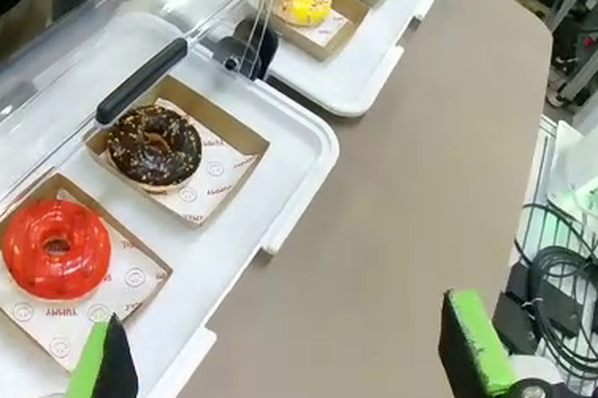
> Which way could the red-glazed donut near column 56, row 244 slide in the image and risk hitting the chocolate donut near column 156, row 148, right or left?
right
> Nudging the red-glazed donut near column 56, row 244 so it sits further from the image's vertical centre line means moving it which way, right or left?
left
